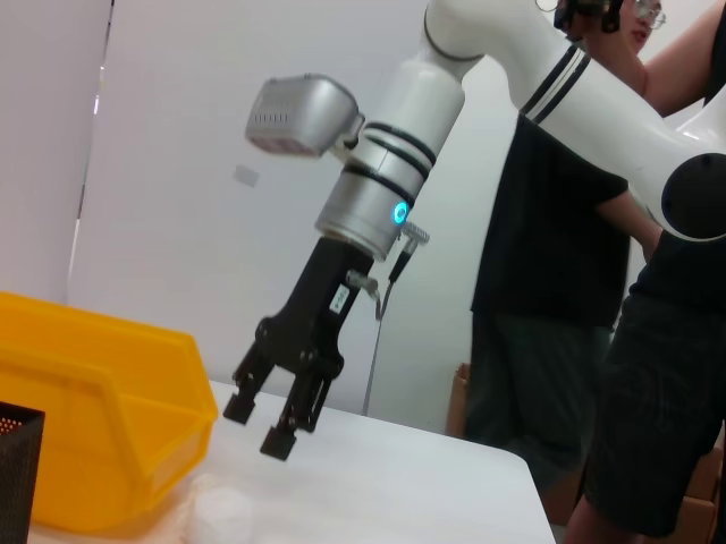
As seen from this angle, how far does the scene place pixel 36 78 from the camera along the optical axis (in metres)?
0.737

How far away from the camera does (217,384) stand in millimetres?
832

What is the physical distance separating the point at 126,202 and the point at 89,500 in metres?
0.491

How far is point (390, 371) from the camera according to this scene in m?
2.693

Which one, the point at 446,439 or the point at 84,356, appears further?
the point at 446,439

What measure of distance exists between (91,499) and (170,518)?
7.0 cm

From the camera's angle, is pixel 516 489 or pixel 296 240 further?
pixel 296 240

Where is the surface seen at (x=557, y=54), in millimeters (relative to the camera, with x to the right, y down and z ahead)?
(144, -158, 498)

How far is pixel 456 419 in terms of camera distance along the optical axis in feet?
8.241

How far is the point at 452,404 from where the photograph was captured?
2.602 m

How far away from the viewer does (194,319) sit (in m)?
0.873

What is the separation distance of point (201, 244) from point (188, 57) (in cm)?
22.7

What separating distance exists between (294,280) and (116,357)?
0.330m

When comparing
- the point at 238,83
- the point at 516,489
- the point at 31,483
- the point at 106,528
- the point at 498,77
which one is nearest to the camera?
the point at 31,483

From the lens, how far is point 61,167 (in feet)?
2.679

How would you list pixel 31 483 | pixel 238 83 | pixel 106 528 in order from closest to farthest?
pixel 31 483 < pixel 106 528 < pixel 238 83

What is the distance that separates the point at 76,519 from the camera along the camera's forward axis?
0.454 m

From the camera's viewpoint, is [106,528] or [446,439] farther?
[446,439]

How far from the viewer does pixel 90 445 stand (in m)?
0.440

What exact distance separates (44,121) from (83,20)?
132mm

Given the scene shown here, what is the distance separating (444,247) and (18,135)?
2025mm

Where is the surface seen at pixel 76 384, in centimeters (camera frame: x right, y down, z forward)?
(-17.3, 6.8, 43.2)

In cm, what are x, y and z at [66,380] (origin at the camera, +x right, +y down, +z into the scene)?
(-17.9, 6.5, 43.2)
